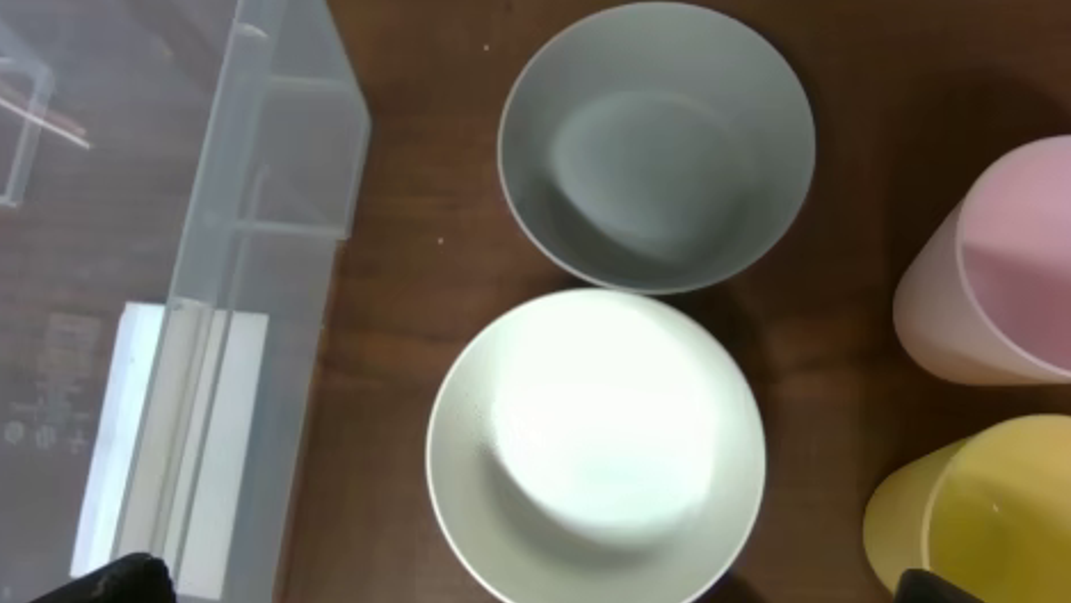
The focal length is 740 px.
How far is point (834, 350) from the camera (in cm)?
30.3
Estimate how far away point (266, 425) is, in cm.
29.3
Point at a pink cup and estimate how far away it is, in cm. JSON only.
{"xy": [1067, 279], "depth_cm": 27.3}
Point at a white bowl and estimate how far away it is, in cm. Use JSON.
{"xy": [597, 437], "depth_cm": 30.4}
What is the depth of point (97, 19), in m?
0.313
